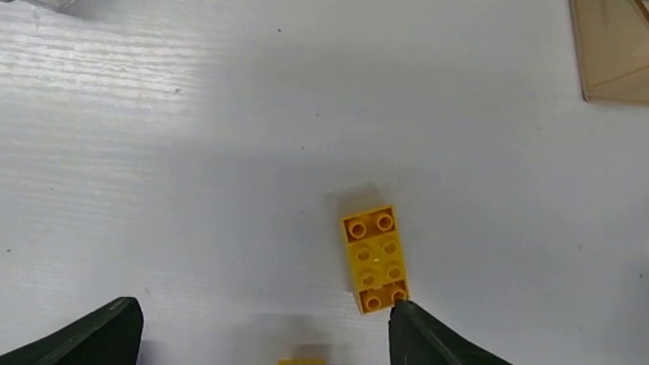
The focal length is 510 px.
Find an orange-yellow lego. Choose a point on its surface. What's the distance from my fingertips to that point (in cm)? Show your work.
Where the fingertips would meet: pixel (253, 311), depth ≈ 14.9 cm
Orange-yellow lego: pixel (370, 231), depth ≈ 29.3 cm
Ahead = object depth - fingertip depth = 29.3 - 14.9 = 14.4 cm
Right of the fingertips ≈ 6.1 cm
Down from the fingertips ≈ -3.0 cm
Straight-line distance = √(ahead² + right² + down²) = √(14.4² + 6.1² + (-3.0)²) = 15.9 cm
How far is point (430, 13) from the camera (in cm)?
27.4
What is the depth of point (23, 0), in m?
0.252
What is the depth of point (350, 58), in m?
0.278
